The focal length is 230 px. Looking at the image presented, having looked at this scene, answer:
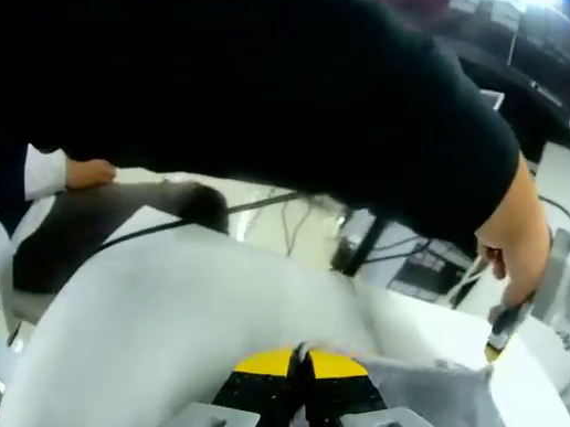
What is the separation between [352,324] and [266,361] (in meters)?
0.155

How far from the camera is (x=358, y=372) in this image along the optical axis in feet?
0.252

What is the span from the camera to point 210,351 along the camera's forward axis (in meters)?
0.125

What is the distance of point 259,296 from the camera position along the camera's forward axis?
0.200m

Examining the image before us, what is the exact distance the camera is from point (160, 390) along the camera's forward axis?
85mm

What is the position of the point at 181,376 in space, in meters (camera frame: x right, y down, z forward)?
(-0.060, 0.090, 0.099)

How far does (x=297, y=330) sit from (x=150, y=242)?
0.159 meters

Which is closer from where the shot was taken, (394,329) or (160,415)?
(160,415)

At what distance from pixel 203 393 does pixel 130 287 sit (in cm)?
9.4

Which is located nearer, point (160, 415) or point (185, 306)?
point (160, 415)

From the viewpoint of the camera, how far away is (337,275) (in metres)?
0.307

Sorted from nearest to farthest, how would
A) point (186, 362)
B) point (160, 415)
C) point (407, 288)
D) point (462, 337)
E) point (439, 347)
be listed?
point (160, 415), point (186, 362), point (439, 347), point (462, 337), point (407, 288)

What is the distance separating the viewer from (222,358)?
0.125 meters

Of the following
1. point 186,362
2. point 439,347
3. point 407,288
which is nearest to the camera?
point 186,362

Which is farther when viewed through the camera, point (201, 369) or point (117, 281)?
point (117, 281)

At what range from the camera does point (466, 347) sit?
0.261 meters

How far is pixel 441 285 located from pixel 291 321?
8.088 feet

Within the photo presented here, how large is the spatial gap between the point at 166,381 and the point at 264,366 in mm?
63

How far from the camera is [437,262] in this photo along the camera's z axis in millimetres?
1847

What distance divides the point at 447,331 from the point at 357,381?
0.351m

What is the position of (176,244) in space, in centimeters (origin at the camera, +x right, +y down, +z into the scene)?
(-10.9, 2.8, 21.5)

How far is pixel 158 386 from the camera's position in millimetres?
86

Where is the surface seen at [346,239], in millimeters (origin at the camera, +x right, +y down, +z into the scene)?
(623, 263, 2318)
